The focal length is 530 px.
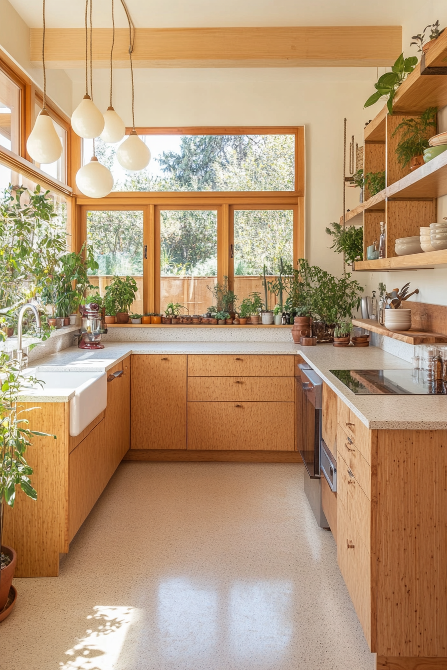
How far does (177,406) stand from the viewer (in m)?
4.18

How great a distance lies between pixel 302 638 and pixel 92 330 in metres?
2.82

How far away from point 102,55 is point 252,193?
166 cm

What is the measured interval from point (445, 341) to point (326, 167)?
254cm

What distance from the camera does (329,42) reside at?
3594 millimetres

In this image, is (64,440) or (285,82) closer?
(64,440)

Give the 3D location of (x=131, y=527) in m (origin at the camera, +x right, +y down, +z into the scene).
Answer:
(-0.53, 1.12, 3.08)

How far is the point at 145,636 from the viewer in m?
2.08

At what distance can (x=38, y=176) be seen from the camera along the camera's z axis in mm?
3859

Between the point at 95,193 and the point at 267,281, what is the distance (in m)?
2.46

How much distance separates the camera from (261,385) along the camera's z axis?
4.17 m

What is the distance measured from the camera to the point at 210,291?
16.0 feet

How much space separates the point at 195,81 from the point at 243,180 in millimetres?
942

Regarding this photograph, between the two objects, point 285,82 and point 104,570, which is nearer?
point 104,570

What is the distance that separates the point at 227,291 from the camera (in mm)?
4824

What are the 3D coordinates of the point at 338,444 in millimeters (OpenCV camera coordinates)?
(532, 507, 2457)

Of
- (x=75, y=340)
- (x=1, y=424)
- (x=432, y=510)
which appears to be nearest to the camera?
(x=432, y=510)

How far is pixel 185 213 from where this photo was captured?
4832 millimetres

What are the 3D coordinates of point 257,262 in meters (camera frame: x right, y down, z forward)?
(0.31, -0.65, 4.82)

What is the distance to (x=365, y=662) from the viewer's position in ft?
6.32

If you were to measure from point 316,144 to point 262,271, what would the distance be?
1199 millimetres

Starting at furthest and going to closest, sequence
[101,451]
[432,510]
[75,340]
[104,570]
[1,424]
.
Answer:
[75,340], [101,451], [104,570], [1,424], [432,510]
